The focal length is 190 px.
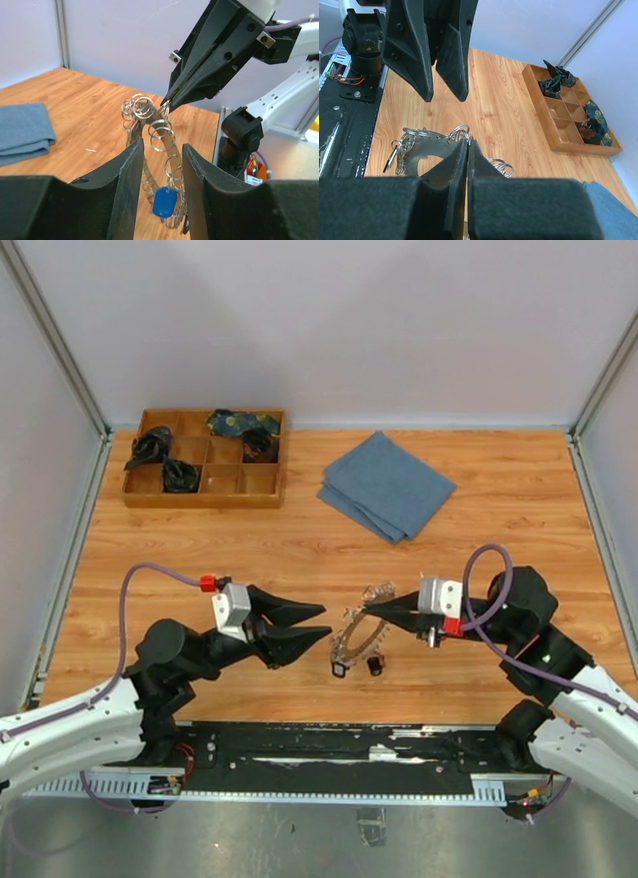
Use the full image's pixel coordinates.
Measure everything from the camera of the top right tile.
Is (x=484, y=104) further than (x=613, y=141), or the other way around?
(x=613, y=141)

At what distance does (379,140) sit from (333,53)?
10.84 inches

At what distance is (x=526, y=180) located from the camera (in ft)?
0.110

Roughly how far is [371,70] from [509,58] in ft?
1.765

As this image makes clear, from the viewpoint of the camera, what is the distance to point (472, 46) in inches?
31.48

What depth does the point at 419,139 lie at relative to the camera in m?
0.176

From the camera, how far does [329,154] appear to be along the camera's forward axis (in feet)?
1.127

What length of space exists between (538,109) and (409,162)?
53.2 cm

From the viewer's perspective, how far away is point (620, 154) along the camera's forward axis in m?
0.633

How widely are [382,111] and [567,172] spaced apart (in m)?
0.503

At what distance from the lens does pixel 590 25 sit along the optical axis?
78.3 centimetres

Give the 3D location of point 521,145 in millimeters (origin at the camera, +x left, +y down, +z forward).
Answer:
(-121, 74, 531)

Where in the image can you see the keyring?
[415, 149]

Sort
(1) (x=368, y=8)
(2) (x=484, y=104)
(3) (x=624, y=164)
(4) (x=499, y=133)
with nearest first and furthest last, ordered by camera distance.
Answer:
(1) (x=368, y=8)
(4) (x=499, y=133)
(2) (x=484, y=104)
(3) (x=624, y=164)

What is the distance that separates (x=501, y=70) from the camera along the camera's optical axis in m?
0.724

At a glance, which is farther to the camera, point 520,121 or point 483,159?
point 520,121

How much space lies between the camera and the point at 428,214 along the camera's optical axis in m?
0.041

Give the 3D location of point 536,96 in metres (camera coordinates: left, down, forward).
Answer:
(-0.202, -0.074, 0.658)
